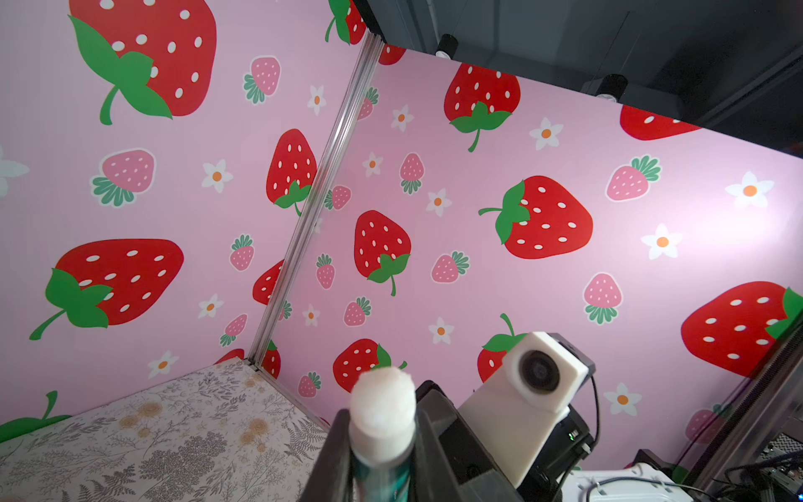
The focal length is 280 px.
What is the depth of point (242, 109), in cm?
54.7
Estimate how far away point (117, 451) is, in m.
0.49
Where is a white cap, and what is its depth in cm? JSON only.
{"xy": [389, 443], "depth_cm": 6.6}
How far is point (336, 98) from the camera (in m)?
0.73
